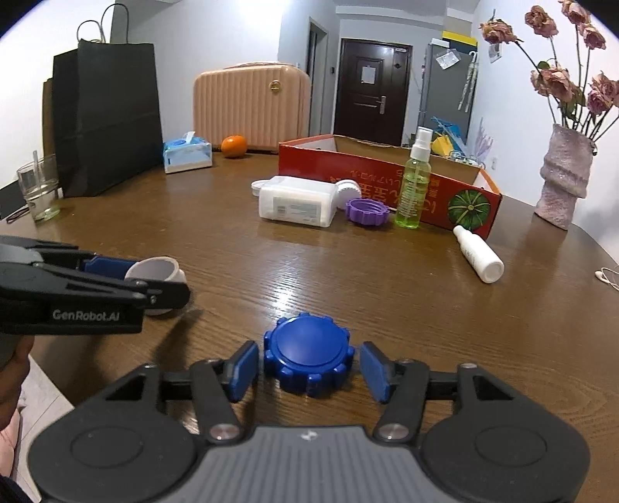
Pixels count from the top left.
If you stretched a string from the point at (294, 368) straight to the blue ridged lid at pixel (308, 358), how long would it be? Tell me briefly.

It comes to 0.4 inches.

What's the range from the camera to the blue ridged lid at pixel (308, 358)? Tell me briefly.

Approximately 5.8 inches.

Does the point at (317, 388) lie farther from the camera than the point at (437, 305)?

nope

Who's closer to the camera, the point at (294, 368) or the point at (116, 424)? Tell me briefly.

The point at (116, 424) is nearer.

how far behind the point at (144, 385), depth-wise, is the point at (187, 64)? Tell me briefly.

94.6 inches behind.

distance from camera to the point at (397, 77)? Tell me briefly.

Somewhere near 146.0 inches.

